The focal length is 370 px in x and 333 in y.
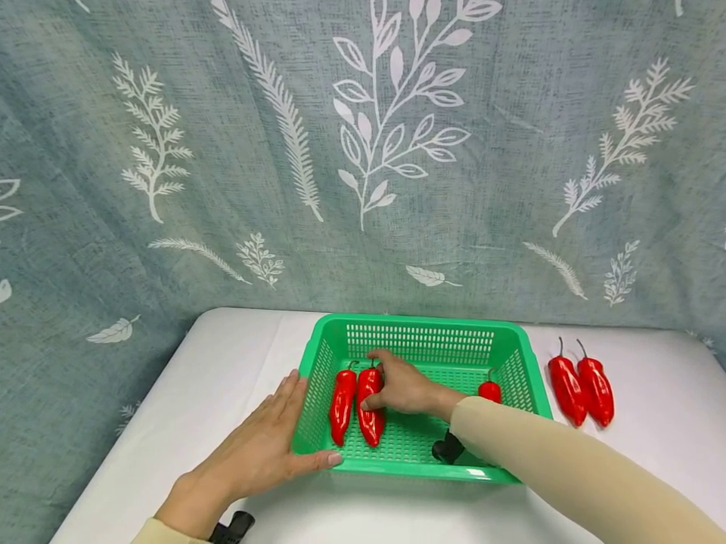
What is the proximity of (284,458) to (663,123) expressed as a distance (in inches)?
24.31

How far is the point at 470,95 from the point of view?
1.382 ft

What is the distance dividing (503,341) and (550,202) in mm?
263

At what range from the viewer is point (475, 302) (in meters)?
0.681

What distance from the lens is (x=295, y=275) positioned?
71.3 cm

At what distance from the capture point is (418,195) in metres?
0.535

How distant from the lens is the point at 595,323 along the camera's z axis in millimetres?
703

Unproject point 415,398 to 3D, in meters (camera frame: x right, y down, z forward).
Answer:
(0.071, 0.188, 0.495)

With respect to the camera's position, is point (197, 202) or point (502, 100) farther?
point (197, 202)

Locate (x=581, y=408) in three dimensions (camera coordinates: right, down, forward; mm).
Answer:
(344, 240, 563)

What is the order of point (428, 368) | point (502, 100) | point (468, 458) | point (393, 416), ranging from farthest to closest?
point (428, 368), point (393, 416), point (468, 458), point (502, 100)

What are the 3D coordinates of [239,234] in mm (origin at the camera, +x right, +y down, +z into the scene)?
(-204, -70, 641)

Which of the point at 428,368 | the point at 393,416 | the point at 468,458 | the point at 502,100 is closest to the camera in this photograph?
the point at 502,100

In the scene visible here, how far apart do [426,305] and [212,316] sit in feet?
1.462

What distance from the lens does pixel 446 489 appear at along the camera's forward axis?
50.5cm

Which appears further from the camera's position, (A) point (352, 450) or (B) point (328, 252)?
(B) point (328, 252)

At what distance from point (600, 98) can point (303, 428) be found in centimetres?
59.1

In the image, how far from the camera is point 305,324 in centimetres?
77.6

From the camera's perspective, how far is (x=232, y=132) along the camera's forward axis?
50.3 centimetres

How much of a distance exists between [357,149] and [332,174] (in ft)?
0.170

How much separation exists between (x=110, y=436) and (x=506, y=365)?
64.2 cm

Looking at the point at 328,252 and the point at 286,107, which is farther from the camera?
the point at 328,252

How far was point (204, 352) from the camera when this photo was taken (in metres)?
0.718
